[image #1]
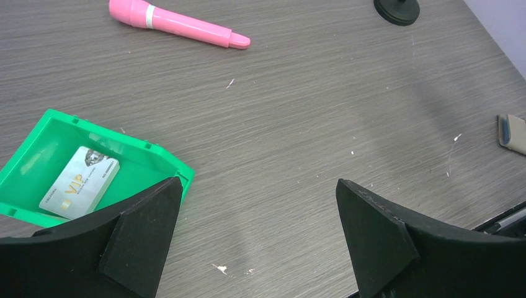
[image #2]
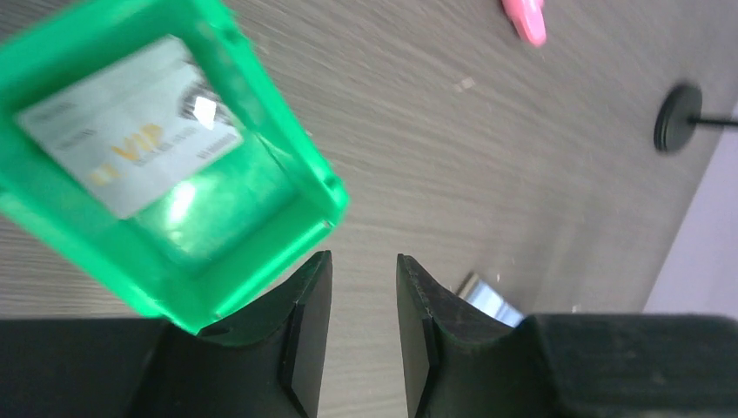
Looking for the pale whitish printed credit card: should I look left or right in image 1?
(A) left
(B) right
(A)
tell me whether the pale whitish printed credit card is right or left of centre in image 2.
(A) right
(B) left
(B)
